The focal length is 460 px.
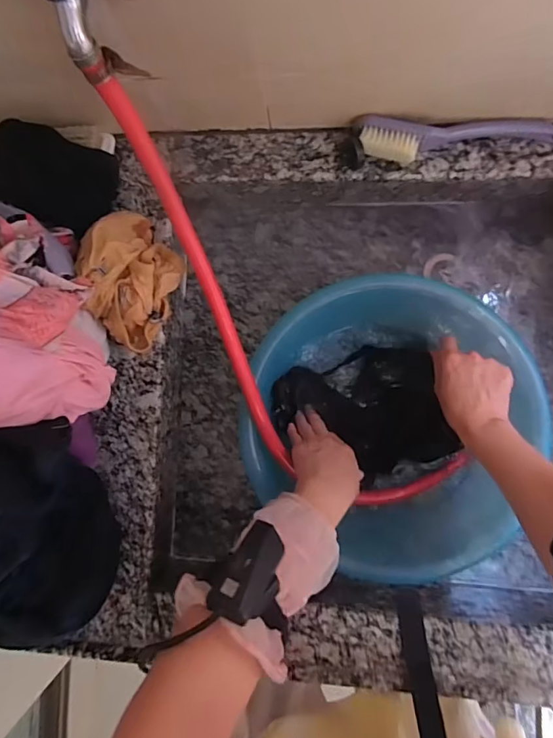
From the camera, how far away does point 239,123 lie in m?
0.515

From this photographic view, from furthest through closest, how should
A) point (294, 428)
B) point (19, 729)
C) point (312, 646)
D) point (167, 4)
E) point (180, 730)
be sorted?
point (19, 729) → point (294, 428) → point (312, 646) → point (167, 4) → point (180, 730)

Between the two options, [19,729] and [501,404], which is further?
[19,729]

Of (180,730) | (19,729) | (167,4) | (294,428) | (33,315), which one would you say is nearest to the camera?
(180,730)

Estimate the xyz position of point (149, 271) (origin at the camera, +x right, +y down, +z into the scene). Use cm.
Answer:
(-13.2, -10.2, 46.1)

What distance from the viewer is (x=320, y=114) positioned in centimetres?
51.4

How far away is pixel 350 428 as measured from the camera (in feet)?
2.115

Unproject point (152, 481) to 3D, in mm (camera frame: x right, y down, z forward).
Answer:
(-142, 124, 526)

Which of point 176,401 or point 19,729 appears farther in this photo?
point 19,729

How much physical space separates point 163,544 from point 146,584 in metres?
0.152

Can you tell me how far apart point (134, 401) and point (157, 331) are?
0.084 metres

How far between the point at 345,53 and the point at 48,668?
1.288 meters

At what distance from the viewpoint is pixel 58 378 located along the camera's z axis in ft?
1.355

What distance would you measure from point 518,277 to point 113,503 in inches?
23.76

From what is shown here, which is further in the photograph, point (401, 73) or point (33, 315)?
point (401, 73)

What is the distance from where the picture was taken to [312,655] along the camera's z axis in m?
0.509

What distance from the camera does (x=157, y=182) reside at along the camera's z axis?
0.412m

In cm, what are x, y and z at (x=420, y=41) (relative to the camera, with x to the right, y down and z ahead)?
(16.0, -36.7, 49.4)

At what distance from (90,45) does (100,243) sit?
0.592 feet

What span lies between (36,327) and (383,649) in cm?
46.1

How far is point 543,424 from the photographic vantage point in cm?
54.2

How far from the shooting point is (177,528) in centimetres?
69.2

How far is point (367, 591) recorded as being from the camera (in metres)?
0.612
